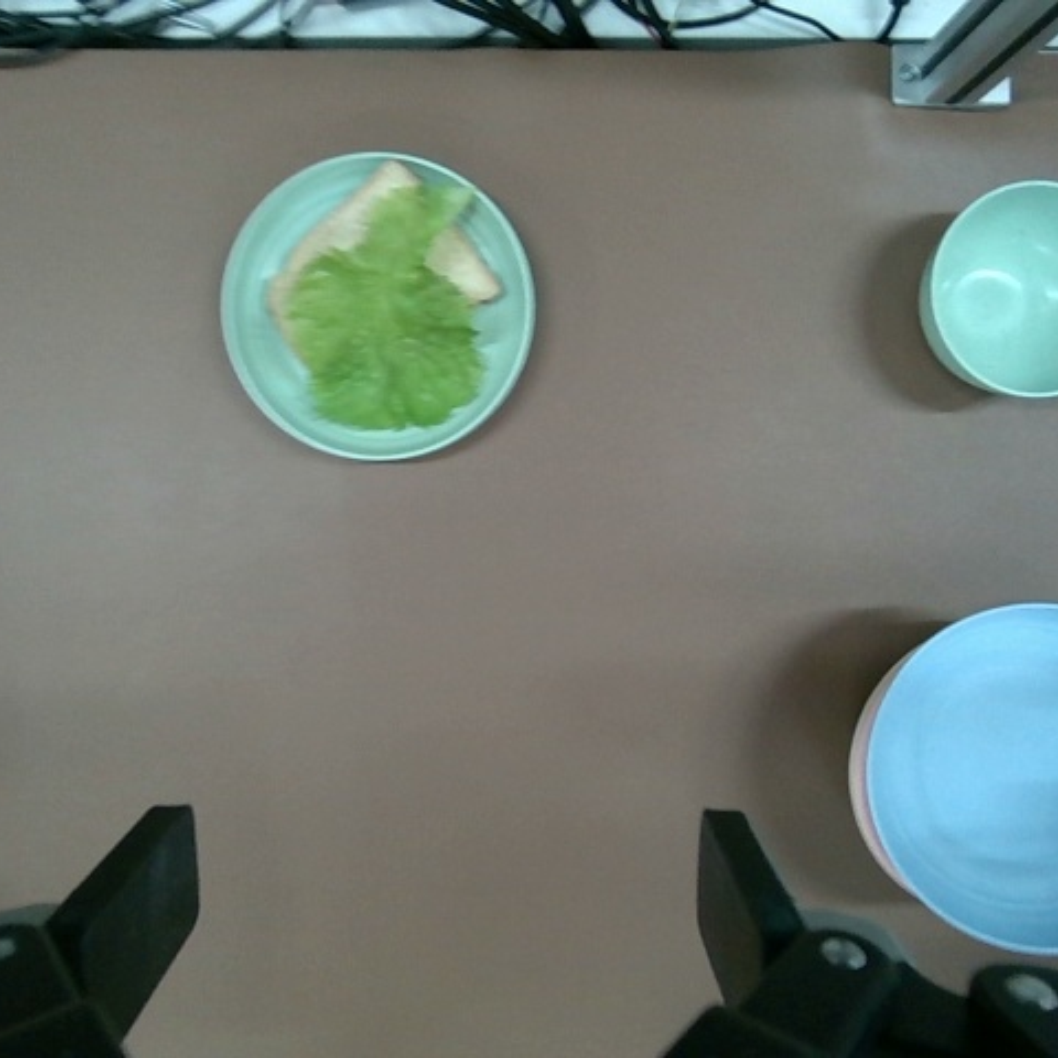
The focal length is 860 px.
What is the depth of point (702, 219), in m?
0.574
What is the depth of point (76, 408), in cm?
57.0
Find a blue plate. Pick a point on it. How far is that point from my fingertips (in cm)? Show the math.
Where the fingertips would meet: at (447, 861), depth ~ 16.4 cm
Blue plate: at (1030, 737), depth ~ 56.8 cm
Ahead = object depth - fingertip depth = 56.8 - 16.4 = 40.4 cm
Right of the fingertips ~ 36.6 cm
Down from the fingertips ~ 7.1 cm
Total distance = sqrt(ahead**2 + right**2 + down**2) = sqrt(40.4**2 + 36.6**2 + 7.1**2) = 55.0 cm
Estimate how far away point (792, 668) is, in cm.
58.0
